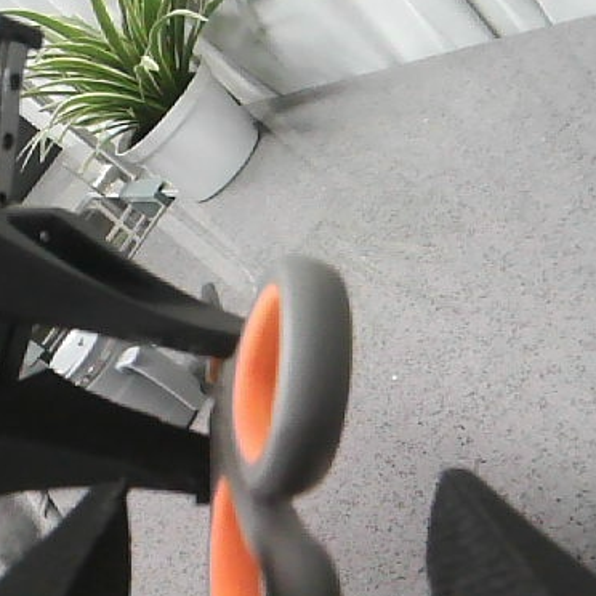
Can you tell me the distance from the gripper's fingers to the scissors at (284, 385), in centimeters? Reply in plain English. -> Straight-line range from the fingertips to the scissors at (284, 385): 2.2 cm.
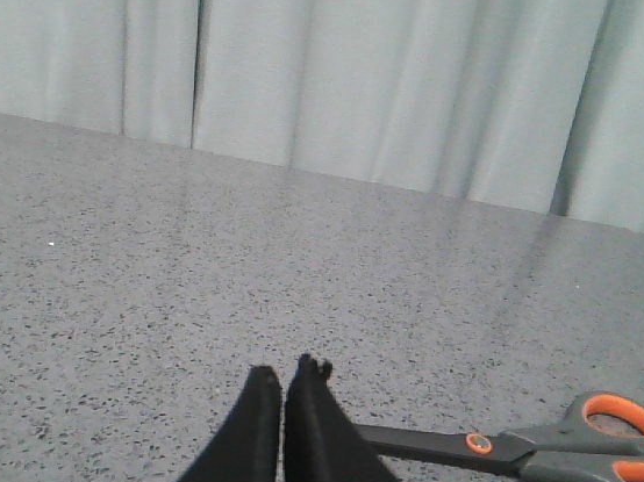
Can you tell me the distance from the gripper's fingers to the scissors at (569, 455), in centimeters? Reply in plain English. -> Straight-line range from the fingertips to the scissors at (569, 455): 18.6 cm.
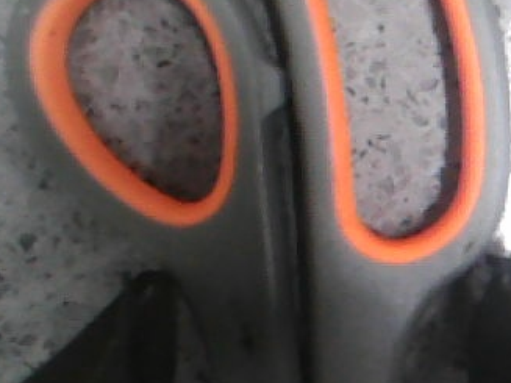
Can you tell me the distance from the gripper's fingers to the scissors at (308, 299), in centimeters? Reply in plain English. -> Straight-line range from the fingertips to the scissors at (308, 299): 0.6 cm.
